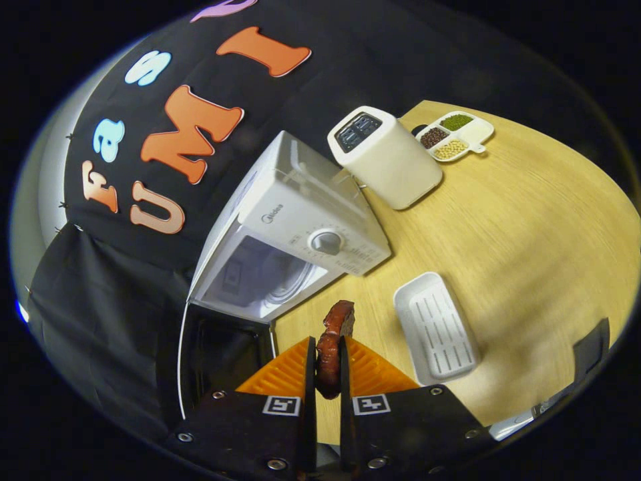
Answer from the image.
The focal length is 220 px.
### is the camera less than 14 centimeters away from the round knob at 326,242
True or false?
False.

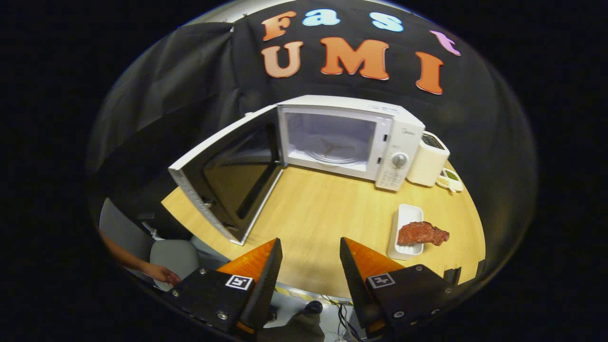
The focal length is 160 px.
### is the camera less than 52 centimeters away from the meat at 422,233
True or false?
True.

